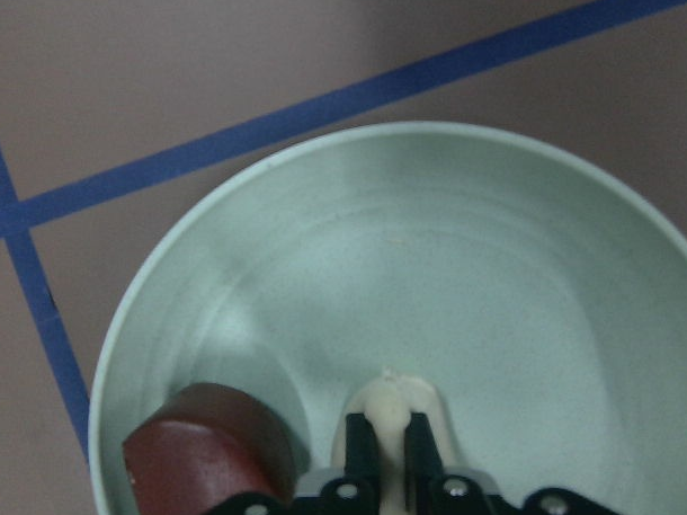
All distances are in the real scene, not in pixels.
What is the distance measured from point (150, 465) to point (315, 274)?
75 millimetres

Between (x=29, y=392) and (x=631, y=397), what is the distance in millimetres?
207

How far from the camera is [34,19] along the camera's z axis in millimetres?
176

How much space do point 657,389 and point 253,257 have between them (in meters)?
0.135

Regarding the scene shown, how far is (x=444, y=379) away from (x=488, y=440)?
0.025 metres

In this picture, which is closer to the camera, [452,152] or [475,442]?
[452,152]

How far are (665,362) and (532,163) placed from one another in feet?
0.249

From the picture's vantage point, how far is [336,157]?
0.153 meters

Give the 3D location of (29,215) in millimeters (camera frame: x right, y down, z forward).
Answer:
(-109, -15, 182)

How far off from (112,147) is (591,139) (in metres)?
0.159

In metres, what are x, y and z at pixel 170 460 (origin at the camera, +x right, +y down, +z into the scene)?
(-0.049, 0.057, 0.148)

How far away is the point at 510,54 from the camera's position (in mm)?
166

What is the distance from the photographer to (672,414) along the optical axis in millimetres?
162

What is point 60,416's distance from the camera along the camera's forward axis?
0.188m

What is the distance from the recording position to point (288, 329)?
0.175m

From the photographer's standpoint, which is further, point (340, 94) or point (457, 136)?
point (340, 94)

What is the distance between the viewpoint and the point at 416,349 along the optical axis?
173mm

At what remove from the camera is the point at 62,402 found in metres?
0.188

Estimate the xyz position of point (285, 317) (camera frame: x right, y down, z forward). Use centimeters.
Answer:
(-1.9, 2.0, 17.5)

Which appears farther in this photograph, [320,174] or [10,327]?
[10,327]

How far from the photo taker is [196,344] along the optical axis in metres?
0.174
